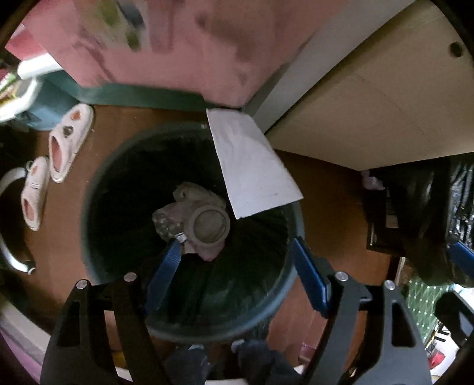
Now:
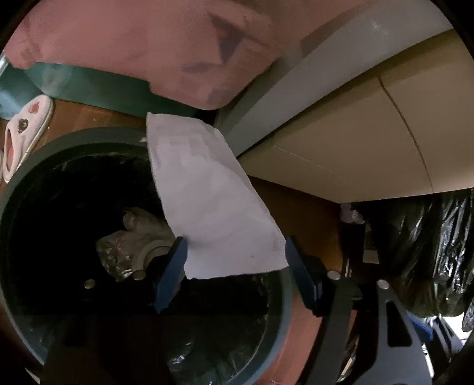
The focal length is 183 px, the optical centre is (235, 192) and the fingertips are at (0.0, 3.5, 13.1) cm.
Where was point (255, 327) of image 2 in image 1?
[280, 255]
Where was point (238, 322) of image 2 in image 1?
[268, 255]
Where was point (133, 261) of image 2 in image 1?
[184, 225]
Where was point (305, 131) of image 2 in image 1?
[310, 108]
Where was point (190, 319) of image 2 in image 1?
[231, 265]
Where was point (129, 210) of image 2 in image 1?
[180, 184]
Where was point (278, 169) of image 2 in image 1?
[298, 141]
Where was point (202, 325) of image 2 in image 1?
[241, 267]
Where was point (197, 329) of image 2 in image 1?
[237, 270]
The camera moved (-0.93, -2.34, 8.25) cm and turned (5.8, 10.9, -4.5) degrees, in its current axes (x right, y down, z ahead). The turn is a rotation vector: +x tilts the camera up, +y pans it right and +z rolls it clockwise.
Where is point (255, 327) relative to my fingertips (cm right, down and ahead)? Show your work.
Same point in image 1: (280, 255)
Lens distortion: too large to triangulate
Depth ~ 14.0 cm
Right of the camera ~ 1.9 cm
Down from the camera ~ 13.0 cm
From the fingertips = (right, down, depth) - fingertips = (1.9, 13.0, 14.0) - (0.0, 3.5, 13.1) = (1.9, 9.5, 0.9) cm
Between the fingers? no
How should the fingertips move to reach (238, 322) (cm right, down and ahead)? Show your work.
Same point in image 1: (268, 255)
Lens distortion: too large to triangulate
Depth ~ 16.2 cm
Right of the camera ~ 0.3 cm
Down from the camera ~ 14.0 cm
From the fingertips = (right, down, depth) - fingertips = (0.3, 14.0, 16.2) - (0.0, 3.5, 13.1) = (0.3, 10.5, 3.1) cm
Between the fingers? no
